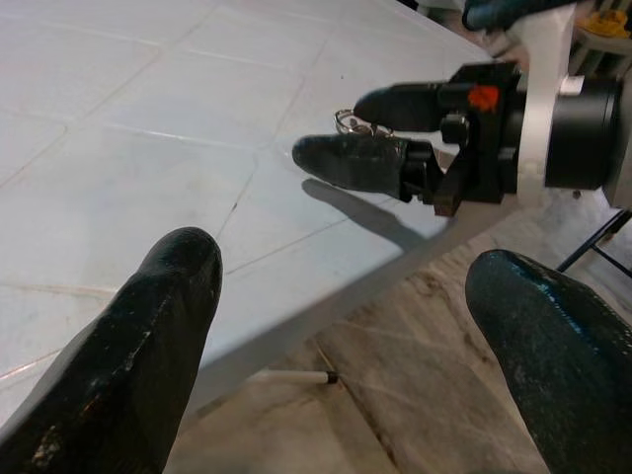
**Question:** Range to the spot at (378, 102) in cm?
**Answer:** Its depth is about 24.9 cm.

**Question:** Is the camera more than 20 cm away from the spot at (581, 153)?
**Answer:** nope

**Question:** What's the camera's distance to the spot at (39, 172) in cm?
**Answer:** Somewhere near 21.0 cm.

